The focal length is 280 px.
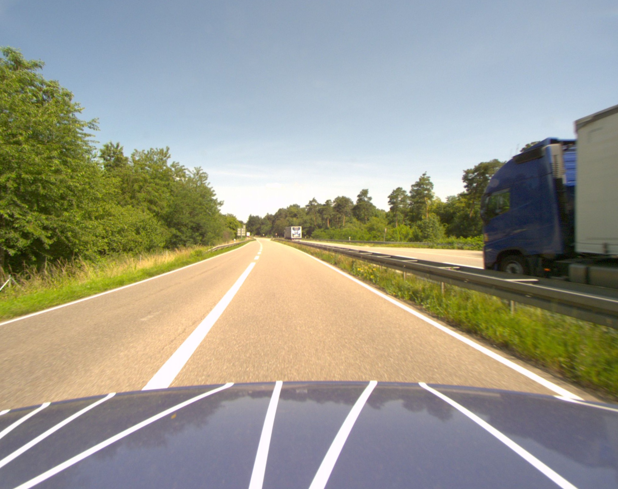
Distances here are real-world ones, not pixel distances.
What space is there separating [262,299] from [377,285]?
3.82m

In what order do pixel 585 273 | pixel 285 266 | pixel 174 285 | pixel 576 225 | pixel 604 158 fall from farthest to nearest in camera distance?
1. pixel 285 266
2. pixel 174 285
3. pixel 585 273
4. pixel 576 225
5. pixel 604 158

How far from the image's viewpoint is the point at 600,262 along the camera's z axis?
6.53 meters

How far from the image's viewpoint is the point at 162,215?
126ft

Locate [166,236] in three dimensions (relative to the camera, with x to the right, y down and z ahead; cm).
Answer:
(-2000, -114, 3671)

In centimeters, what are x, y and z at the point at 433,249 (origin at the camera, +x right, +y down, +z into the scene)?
(1513, 65, 3664)

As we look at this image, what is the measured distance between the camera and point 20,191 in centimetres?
985

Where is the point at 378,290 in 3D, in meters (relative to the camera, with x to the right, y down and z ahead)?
(2.06, 1.43, 8.93)

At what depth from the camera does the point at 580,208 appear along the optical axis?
6870 millimetres

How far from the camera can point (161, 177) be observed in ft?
129

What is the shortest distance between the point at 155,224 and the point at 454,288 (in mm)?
33249

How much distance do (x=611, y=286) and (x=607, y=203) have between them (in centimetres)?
167

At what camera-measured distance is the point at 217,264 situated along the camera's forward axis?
16.8 m

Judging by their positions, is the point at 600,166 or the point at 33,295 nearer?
the point at 600,166

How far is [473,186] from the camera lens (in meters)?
59.8

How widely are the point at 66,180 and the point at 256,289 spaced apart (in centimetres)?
909

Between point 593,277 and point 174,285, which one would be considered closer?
point 593,277

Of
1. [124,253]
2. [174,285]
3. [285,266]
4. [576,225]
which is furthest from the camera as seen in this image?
[124,253]

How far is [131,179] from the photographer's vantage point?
111ft

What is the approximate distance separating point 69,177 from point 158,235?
23121mm

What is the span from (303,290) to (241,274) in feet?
13.4

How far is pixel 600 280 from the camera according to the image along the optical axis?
668 centimetres

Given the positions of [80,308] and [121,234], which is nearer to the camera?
[80,308]
